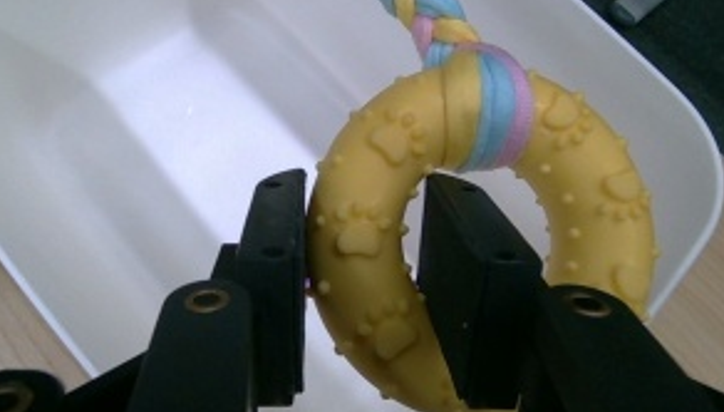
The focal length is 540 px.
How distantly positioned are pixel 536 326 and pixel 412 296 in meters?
0.024

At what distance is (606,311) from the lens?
7.3 centimetres

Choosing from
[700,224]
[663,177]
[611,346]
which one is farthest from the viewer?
[663,177]

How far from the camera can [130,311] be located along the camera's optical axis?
0.254 metres

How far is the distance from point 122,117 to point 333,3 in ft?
0.434

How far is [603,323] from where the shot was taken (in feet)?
0.231

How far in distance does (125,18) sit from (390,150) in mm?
257

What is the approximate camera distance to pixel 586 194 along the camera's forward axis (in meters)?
0.093

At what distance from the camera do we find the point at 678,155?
18.2 cm

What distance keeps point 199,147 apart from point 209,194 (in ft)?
0.094

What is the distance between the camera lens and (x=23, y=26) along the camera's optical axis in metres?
0.245

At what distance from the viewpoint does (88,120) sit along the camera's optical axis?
284mm

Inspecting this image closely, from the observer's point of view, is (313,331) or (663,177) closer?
(663,177)

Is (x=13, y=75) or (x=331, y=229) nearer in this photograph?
(x=331, y=229)

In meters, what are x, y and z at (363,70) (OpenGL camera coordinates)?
(0.000, 0.077, -0.305)

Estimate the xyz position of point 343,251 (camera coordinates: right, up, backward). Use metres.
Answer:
(-0.003, -0.008, -0.090)

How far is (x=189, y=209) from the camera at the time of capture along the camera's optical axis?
28.1cm
